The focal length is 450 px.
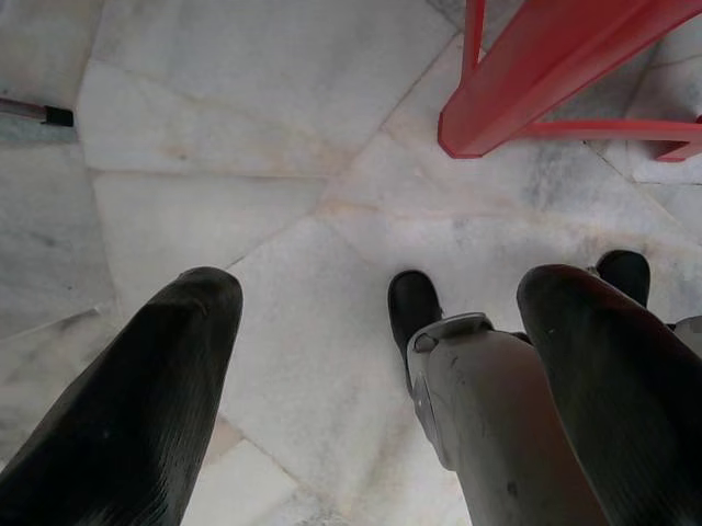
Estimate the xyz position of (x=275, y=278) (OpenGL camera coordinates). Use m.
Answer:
(-0.114, -0.022, -0.643)

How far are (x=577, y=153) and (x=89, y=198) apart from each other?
695mm

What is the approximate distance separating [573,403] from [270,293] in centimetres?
58.4

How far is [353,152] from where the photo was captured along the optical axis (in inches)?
24.67

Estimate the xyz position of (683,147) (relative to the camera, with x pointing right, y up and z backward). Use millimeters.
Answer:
(399, 142, -542)

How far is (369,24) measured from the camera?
611mm

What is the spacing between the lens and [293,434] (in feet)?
2.148

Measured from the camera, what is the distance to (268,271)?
64.3 centimetres

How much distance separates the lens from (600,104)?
0.605 metres

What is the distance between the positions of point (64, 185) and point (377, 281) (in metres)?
0.475

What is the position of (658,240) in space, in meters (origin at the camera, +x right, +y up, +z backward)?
(0.424, 0.033, -0.624)

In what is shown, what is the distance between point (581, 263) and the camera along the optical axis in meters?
0.632

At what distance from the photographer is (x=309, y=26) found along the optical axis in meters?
0.614

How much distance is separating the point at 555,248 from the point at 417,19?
370 millimetres

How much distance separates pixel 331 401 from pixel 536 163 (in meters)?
0.444

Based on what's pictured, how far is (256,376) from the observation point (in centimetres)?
65.1

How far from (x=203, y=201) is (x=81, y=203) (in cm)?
18.0

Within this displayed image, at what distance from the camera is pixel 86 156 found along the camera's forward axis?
0.640 metres
